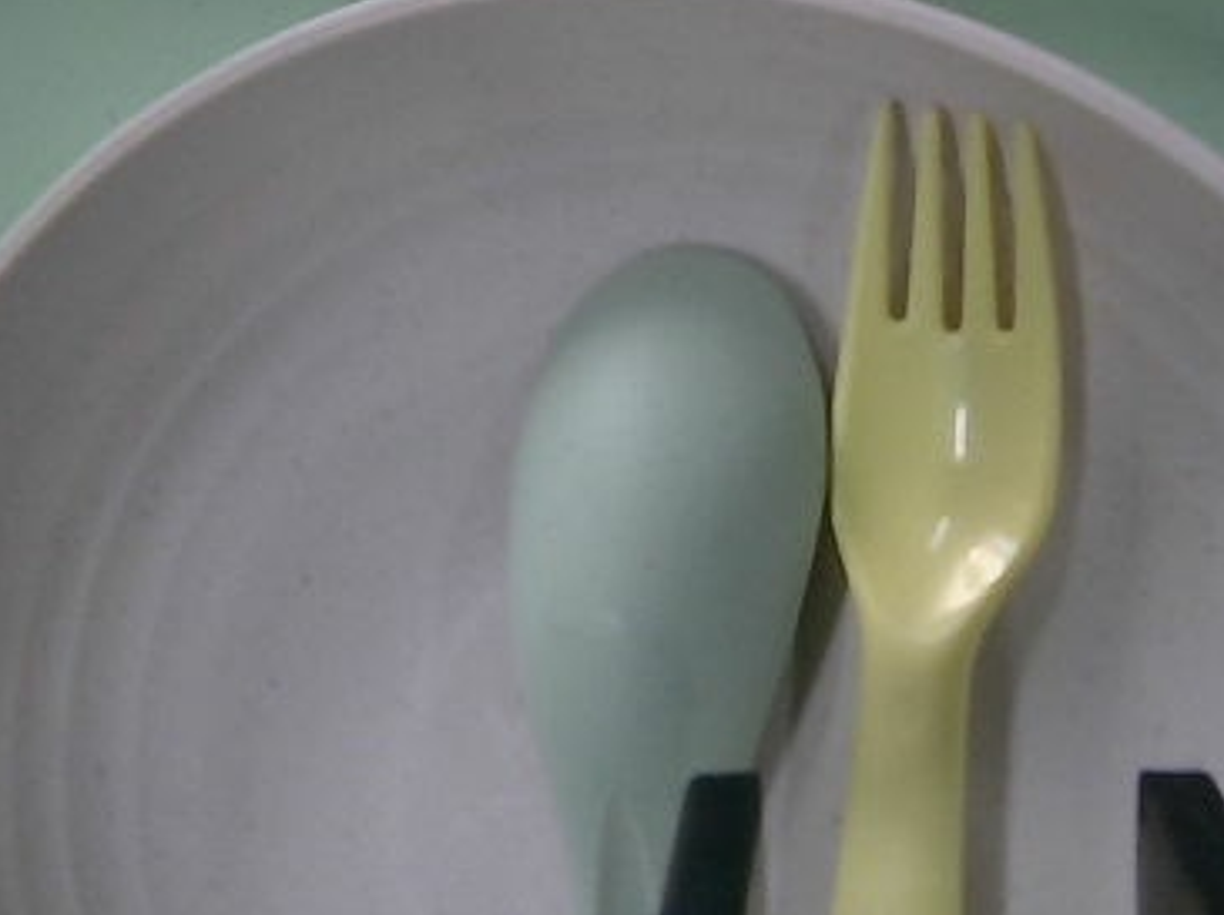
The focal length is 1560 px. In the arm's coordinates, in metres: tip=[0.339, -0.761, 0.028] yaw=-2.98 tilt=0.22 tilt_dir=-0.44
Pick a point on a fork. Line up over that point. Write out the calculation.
Fork: at (947, 387)
Spot straight below the gripper: (957, 843)
Error right in the picture ~ 0.001 m
Error up in the picture ~ 0.049 m
Picture right, in the arm's axes = (cos(yaw), sin(yaw)) = (cos(-2.98), sin(-2.98)) = (-0.987, -0.161)
Picture up, in the arm's axes = (-sin(yaw), cos(yaw)) = (0.161, -0.987)
Move = error right * picture right + error up * picture up = 0.001 * (-0.987, -0.161) + 0.049 * (0.161, -0.987) = (0.007, -0.049) m
Goal = tip + move = (0.339, -0.761) + (0.007, -0.049) = (0.346, -0.810) m
Distance to move = sqrt(0.007**2 + (-0.049)**2) = 0.049 m
Lined up before moving (within 0.02 m)? 0.049 >= 0.02, so no
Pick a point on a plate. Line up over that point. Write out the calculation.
Plate: at (172, 779)
Spot straight below the gripper: (957, 843)
Error right in the picture ~ -0.096 m
Error up in the picture ~ 0.003 m
Picture right, in the arm's axes = (cos(yaw), sin(yaw)) = (cos(-2.98), sin(-2.98)) = (-0.987, -0.161)
Picture up, in the arm's axes = (-sin(yaw), cos(yaw)) = (0.161, -0.987)
Move = error right * picture right + error up * picture up = -0.096 * (-0.987, -0.161) + 0.003 * (0.161, -0.987) = (0.095, 0.012) m
Goal = tip + move = (0.339, -0.761) + (0.095, 0.012) = (0.434, -0.749) m
Distance to move = sqrt(0.095**2 + 0.012**2) = 0.096 m
Lined up before moving (within 0.02 m)? 0.096 >= 0.02, so no
